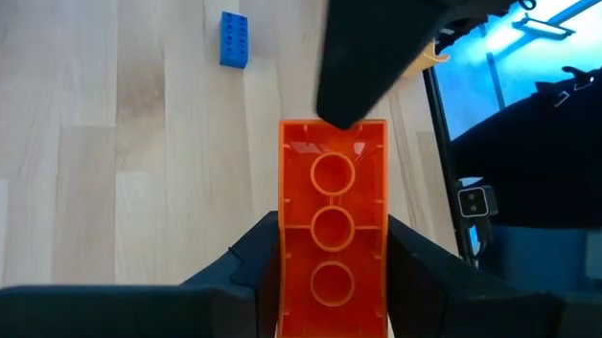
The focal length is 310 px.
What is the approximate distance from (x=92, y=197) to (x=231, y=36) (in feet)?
0.78

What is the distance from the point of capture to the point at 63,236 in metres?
0.28

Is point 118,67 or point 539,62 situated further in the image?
point 539,62

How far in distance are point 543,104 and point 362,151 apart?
0.88 meters

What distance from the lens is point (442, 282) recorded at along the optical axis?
0.06 metres

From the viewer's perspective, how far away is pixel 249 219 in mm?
360

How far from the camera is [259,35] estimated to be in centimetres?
42.9

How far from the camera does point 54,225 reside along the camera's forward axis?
0.28 m

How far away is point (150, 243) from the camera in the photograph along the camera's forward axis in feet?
1.02

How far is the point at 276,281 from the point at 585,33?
339.4 centimetres

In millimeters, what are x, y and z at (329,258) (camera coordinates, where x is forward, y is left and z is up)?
(91, -8, -26)

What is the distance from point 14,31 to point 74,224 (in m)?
0.20

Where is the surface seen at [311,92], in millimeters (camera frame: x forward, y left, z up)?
(441, -14, 108)

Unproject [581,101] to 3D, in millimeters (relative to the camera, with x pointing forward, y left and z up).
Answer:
(673, -618, 150)

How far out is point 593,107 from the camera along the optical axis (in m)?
0.65

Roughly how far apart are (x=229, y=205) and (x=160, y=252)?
8.5 cm

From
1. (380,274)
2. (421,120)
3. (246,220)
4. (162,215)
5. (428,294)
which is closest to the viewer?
(428,294)

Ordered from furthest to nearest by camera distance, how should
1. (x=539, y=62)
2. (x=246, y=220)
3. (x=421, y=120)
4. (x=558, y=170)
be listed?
(x=539, y=62), (x=558, y=170), (x=421, y=120), (x=246, y=220)

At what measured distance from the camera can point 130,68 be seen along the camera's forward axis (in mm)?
347

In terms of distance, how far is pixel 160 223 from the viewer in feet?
1.05

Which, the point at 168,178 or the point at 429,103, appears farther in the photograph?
the point at 429,103

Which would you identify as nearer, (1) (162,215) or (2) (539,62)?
(1) (162,215)

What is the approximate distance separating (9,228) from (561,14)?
3.52 meters
